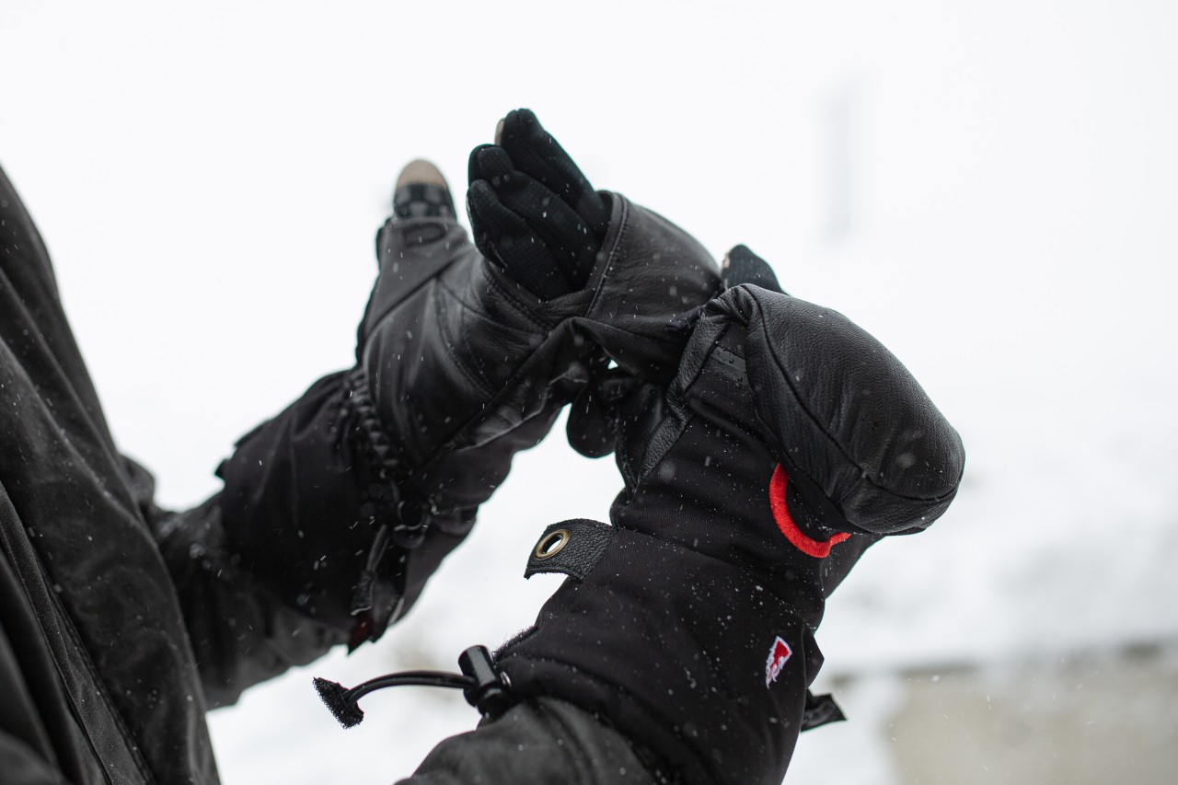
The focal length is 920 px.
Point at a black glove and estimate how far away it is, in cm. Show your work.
Position in the image: (451, 390)
Endpoints: (263, 579), (635, 206)
Span in pixels = √((635 - 263)² + (579 - 206)²) = 527 px
Physical span ≈ 29.2 cm
Distance = focal length × physical span / span in pixels = 920 × 29.2 / 527 = 51.0 cm
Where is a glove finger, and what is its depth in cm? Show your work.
Position in the image: (539, 213)
Endpoints: (479, 149), (590, 268)
Span in pixels = √((590 - 479)² + (268 - 149)²) = 163 px
Physical span ≈ 7.5 cm
Distance = focal length × physical span / span in pixels = 920 × 7.5 / 163 = 42.3 cm
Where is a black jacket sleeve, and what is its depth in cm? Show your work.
Position in the image: (226, 601)
Endpoints: (127, 460), (276, 675)
Span in pixels = √((276 - 127)² + (675 - 460)²) = 262 px
Physical span ≈ 15.5 cm
Distance = focal length × physical span / span in pixels = 920 × 15.5 / 262 = 54.4 cm
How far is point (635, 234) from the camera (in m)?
0.442
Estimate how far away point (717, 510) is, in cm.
36.1
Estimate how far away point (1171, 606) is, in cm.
77.0
